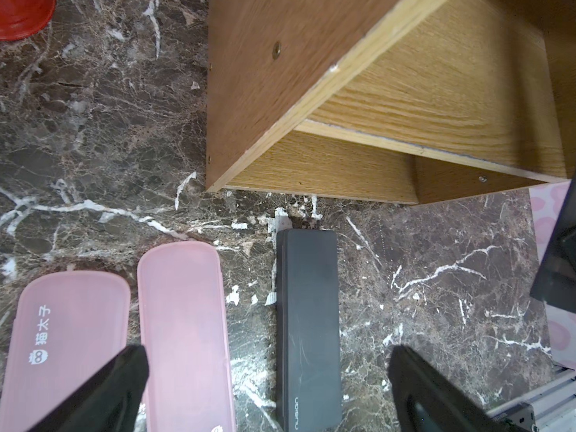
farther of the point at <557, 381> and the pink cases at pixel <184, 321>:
The point at <557, 381>
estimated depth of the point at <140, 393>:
0.09 metres
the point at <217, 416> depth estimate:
0.23 metres
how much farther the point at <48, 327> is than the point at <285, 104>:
0.06 metres
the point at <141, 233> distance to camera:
0.24 metres
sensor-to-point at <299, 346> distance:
0.28 metres
